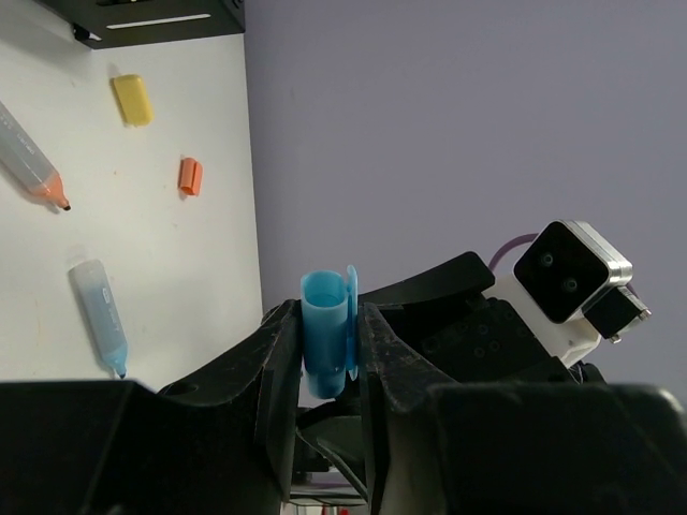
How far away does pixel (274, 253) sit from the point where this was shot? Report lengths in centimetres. Depth: 80.8 cm.
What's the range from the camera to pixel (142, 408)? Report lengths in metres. Somewhere near 0.035 m.
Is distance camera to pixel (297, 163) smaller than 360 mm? nope
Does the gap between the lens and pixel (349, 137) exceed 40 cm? yep
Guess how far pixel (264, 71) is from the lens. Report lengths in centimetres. 77.9 cm, roughly.
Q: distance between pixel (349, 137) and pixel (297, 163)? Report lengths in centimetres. Close to 10.7 cm.
